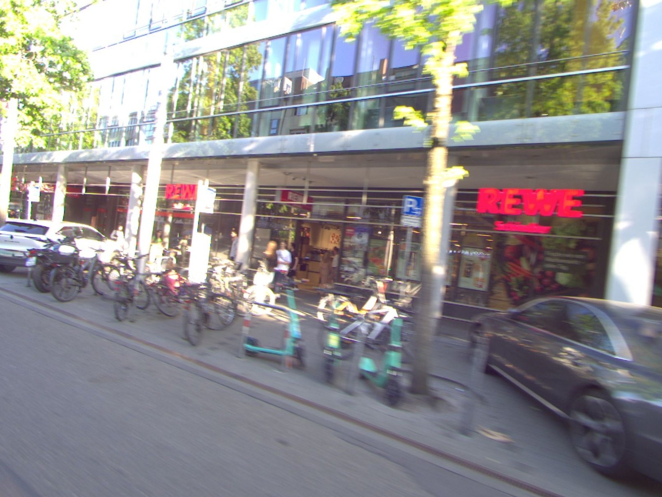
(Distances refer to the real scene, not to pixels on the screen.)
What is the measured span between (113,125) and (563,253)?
1734cm

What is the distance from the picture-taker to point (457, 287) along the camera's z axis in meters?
12.1

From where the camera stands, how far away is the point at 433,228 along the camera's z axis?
523 centimetres

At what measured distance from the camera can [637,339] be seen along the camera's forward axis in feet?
12.1

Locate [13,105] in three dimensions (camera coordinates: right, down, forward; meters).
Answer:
(-10.07, -4.36, 13.65)

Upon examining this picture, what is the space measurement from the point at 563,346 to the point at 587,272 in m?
7.17

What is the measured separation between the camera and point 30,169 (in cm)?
2361

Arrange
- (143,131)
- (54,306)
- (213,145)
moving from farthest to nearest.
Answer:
(143,131), (213,145), (54,306)

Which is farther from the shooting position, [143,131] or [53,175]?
[53,175]

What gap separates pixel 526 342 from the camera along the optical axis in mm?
4990

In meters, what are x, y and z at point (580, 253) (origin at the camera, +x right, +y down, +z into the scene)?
(6.55, 0.12, 10.41)

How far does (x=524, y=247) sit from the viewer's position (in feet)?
36.4

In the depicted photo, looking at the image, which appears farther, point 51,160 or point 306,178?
point 51,160

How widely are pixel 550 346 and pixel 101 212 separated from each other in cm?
2761

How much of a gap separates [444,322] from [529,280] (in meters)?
2.58

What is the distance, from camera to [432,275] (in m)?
5.28

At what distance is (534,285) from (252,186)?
880cm

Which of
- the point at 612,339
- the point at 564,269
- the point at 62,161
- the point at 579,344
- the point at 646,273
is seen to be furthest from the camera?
the point at 62,161

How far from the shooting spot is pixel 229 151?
42.5ft

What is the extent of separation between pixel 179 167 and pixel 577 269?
1389cm

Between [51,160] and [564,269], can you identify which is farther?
[51,160]

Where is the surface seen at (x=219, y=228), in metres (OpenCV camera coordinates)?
(-4.89, -0.83, 18.22)

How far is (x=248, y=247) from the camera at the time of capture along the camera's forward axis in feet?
42.8
